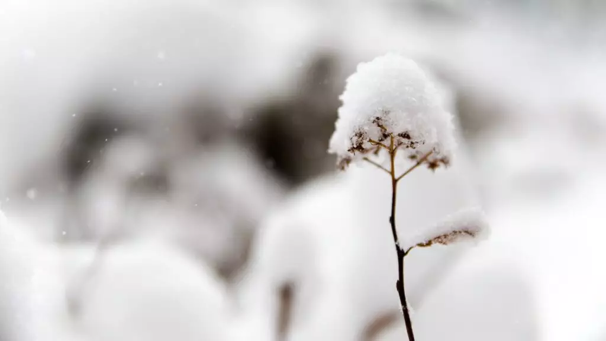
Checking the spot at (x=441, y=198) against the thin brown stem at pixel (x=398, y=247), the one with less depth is the thin brown stem at pixel (x=398, y=247).
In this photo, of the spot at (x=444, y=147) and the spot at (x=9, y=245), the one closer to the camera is the spot at (x=9, y=245).
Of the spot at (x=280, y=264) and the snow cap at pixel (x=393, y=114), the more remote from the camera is the spot at (x=280, y=264).
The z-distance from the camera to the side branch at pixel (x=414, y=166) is 258 millimeters.
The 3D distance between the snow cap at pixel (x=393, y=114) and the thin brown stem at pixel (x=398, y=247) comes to 58 millimeters.
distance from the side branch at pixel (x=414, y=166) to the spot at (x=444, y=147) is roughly 24 millimeters
